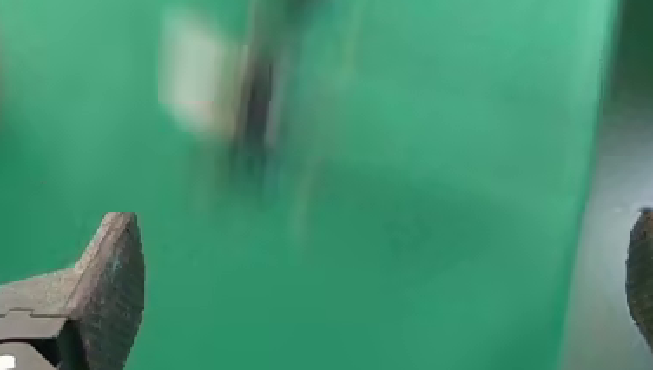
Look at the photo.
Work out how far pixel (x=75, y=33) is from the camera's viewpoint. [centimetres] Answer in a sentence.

The image puts pixel (x=75, y=33) at a depth of 37.9 cm.

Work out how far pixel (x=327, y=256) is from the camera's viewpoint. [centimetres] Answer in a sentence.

The image puts pixel (x=327, y=256) at a depth of 34.7 cm.

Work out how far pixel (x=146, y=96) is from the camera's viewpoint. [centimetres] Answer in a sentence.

The image puts pixel (x=146, y=96) at a depth of 36.9 cm.

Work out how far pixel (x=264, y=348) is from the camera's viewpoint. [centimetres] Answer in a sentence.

The image puts pixel (x=264, y=348) at a depth of 33.3 cm.

